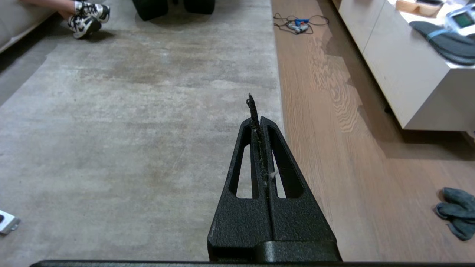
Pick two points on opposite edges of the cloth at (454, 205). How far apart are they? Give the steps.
True span ~ 16.7 cm
Edge pixels: (454, 188), (454, 234)
Span in the image = 234 - 188 = 46 px
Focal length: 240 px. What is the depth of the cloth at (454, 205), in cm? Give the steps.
Distance = focal length * true span / span in the image = 240 * 16.7 / 46 = 87.1 cm
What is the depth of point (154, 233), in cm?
81.5
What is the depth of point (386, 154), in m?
1.028
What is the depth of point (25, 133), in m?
1.091
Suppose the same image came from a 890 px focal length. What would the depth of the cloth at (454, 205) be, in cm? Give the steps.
Distance = focal length * true span / span in the image = 890 * 16.7 / 46 = 323.1 cm
